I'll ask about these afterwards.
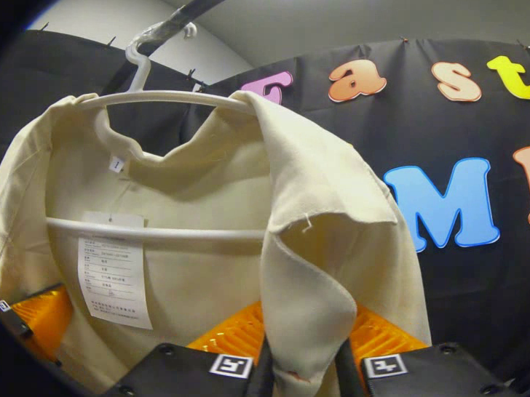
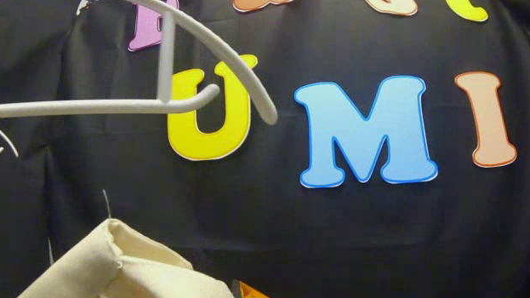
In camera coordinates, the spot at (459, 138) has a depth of 0.563 m.
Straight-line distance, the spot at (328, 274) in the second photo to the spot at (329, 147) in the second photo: 0.348 m.
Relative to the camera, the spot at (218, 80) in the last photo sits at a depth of 0.751 m.
